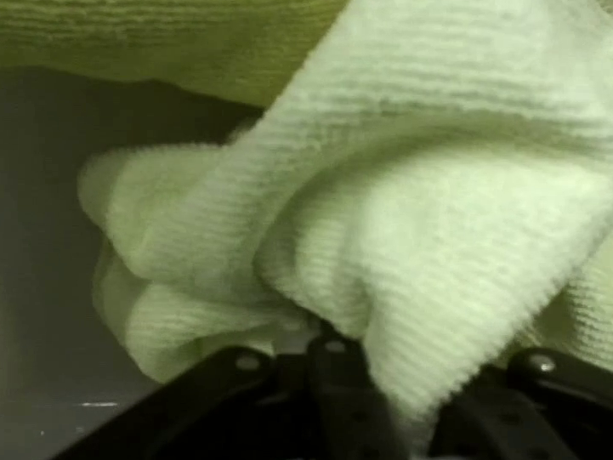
[request] Quick one: the spot at pixel (353, 328) or the spot at pixel (410, 6), which is farther out from the camera?
[reply] the spot at pixel (353, 328)
[request] Distance from camera to the spot at pixel (507, 127): does it exceed 0.23 metres?
[reply] no
[request] Report the depth value at the spot at pixel (345, 137).
[reply] 0.114 metres
[request] What's the depth to the spot at pixel (555, 88)?
[reply] 0.108 metres
[request] Camera-to-spot at pixel (234, 207) range?
[reply] 0.121 metres
[request] what depth is the spot at pixel (341, 123) at
[reply] 0.111 metres
[request] What's the straight distance from the spot at pixel (353, 328) over to the spot at pixel (555, 88)?
[reply] 0.057 metres
[request] In the actual world, the spot at pixel (507, 127) is how far from the spot at pixel (341, 123)?
[reply] 0.028 metres
